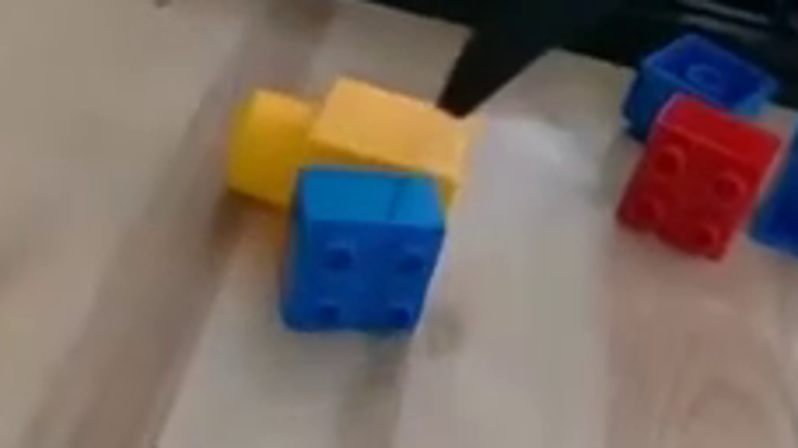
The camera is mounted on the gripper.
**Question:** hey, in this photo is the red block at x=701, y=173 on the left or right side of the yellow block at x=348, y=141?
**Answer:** right

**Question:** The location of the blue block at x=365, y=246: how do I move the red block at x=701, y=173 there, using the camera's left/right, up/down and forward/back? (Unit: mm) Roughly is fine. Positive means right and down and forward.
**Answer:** [-90, 24, -49]

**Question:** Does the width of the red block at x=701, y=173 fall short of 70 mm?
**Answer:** yes

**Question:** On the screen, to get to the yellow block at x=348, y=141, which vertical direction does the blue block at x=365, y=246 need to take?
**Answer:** up

